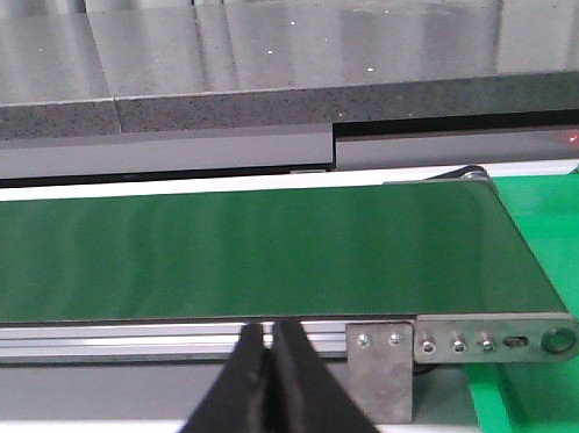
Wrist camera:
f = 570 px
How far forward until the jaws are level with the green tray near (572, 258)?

291 millimetres

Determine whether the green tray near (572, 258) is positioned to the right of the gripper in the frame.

yes

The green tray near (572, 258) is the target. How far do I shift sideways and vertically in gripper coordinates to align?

right by 229 millimetres / down by 116 millimetres

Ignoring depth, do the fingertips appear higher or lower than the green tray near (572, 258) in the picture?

lower

